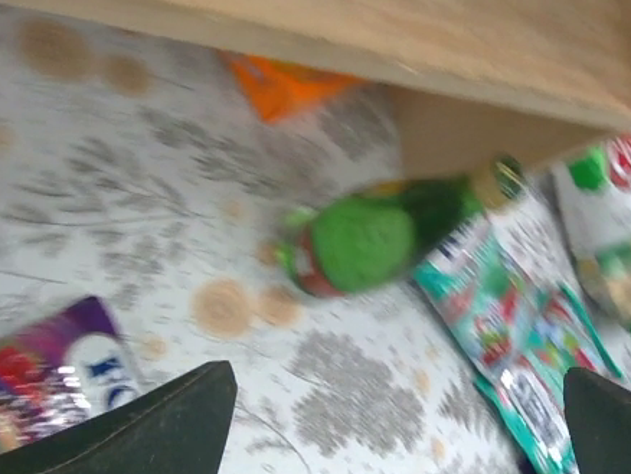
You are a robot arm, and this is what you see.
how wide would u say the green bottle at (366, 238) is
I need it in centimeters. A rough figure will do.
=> Best guess: 5 centimeters.
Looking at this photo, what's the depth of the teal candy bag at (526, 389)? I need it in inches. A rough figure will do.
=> Close to 21 inches.
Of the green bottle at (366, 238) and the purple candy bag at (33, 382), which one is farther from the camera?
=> The green bottle is further away.
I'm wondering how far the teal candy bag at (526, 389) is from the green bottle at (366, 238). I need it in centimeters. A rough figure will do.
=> About 26 centimeters.
